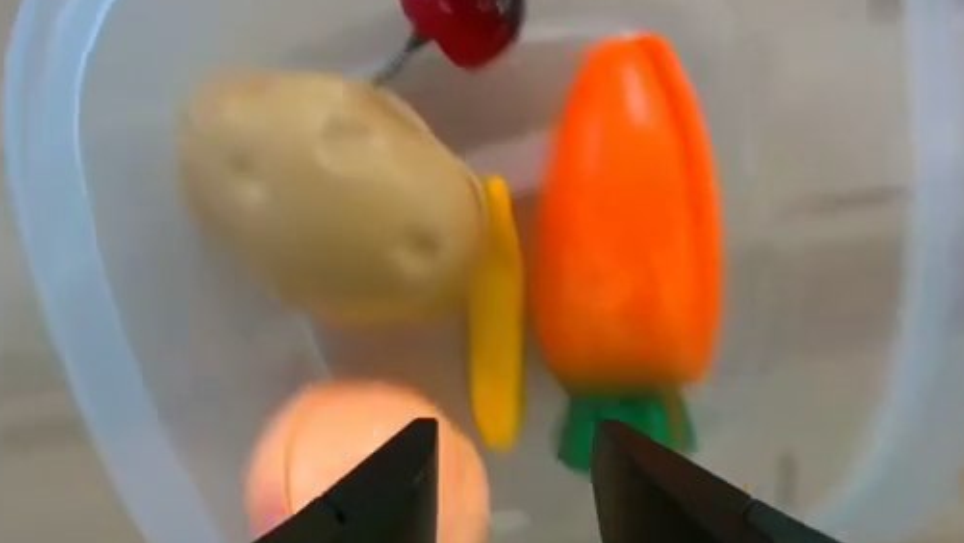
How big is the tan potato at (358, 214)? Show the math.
Actual size ≈ 5.6 cm
Edge pixels: (219, 79), (449, 303)
Apparent size = sqrt((449 - 219)^2 + (303 - 79)^2) = 321 px
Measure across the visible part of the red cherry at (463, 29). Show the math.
Actual size ≈ 2.0 cm
Edge pixels: (414, 29), (518, 29)
Apparent size = 518 - 414 = 104 px
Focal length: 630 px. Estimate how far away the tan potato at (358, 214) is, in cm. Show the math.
Depth = focal length * actual size / apparent size = 630 * 5.6 / 321 = 11.0 cm
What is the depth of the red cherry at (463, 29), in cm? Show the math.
Depth = focal length * actual size / apparent size = 630 * 2.0 / 104 = 12.1 cm
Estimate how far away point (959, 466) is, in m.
0.21
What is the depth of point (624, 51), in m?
0.12
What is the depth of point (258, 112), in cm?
10.2
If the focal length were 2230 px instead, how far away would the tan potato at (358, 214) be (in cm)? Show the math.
Depth = focal length * actual size / apparent size = 2230 * 5.6 / 321 = 38.9 cm
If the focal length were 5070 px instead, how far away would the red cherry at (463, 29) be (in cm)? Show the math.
Depth = focal length * actual size / apparent size = 5070 * 2.0 / 104 = 97.5 cm
